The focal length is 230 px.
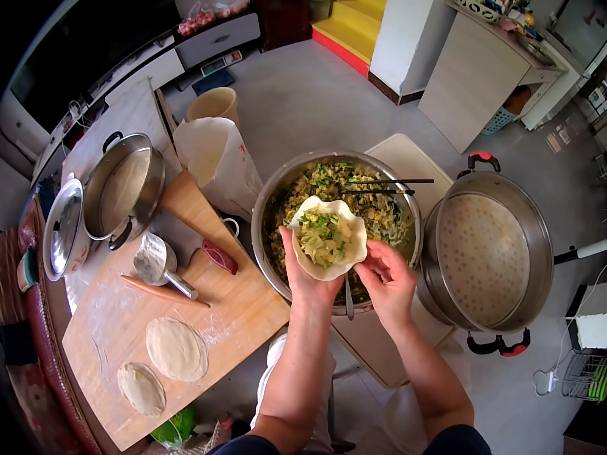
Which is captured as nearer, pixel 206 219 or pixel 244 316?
pixel 244 316

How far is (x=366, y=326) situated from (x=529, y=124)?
2.006 meters

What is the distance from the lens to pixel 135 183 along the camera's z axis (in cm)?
58.9

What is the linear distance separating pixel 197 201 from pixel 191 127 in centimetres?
26.9

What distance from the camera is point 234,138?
0.624 metres

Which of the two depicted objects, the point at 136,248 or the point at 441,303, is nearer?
the point at 441,303

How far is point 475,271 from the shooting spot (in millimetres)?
401

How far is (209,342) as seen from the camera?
443 mm

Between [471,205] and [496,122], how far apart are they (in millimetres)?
1064

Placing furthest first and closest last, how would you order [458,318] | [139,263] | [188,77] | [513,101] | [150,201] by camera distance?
[188,77]
[513,101]
[150,201]
[139,263]
[458,318]

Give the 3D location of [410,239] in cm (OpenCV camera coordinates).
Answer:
(21.8, 2.3, 44.1)

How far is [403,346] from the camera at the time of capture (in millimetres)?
293

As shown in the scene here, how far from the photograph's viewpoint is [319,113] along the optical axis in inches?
48.41

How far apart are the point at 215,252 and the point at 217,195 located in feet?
0.870

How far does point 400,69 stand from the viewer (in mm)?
952

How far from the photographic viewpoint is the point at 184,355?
0.427m

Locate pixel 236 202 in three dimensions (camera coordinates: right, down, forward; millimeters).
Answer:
(-229, -86, 773)

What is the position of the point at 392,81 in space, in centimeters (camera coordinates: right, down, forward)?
(47.9, -84.1, 106.9)

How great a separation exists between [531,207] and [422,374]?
0.444m

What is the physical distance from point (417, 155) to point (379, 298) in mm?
463

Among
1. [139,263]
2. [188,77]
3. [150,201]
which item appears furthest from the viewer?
[188,77]

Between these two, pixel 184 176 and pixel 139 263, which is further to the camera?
pixel 184 176

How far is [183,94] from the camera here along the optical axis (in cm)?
133.2
